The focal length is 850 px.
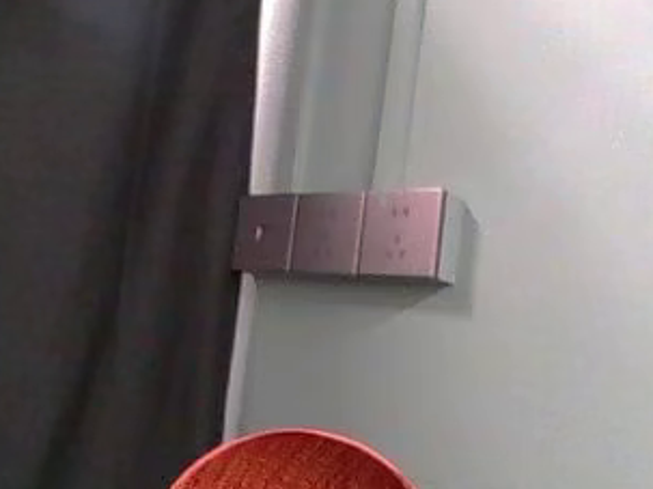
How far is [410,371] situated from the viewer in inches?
32.51

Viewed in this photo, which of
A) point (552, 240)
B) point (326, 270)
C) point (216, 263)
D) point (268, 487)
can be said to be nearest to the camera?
point (268, 487)

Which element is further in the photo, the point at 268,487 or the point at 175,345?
the point at 175,345

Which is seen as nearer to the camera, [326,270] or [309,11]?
[326,270]

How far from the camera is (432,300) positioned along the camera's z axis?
2.706 ft

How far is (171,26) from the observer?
37.88 inches

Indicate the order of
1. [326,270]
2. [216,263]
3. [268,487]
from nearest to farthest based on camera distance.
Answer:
1. [268,487]
2. [326,270]
3. [216,263]

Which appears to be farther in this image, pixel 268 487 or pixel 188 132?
pixel 188 132

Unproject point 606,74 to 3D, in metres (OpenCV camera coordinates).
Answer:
(0.240, -0.148, 0.763)

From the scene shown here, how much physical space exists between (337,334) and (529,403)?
213 millimetres

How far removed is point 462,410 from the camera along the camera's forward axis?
787 millimetres

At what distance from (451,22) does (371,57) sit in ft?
0.316

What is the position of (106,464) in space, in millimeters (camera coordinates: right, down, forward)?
(-236, 236, 893)

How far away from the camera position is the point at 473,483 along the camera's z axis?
769mm

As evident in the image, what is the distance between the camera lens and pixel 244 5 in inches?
39.18

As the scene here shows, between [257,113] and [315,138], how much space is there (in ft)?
0.314

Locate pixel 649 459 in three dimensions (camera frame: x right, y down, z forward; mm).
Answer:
(248, 167, 687)

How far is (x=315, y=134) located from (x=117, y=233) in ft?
0.806

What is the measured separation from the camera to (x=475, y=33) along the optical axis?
85.0cm

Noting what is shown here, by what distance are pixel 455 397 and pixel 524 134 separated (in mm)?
248

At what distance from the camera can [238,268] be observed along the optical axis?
955 mm

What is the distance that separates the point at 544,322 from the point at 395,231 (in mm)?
158

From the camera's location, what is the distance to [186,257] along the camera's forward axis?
0.948 metres
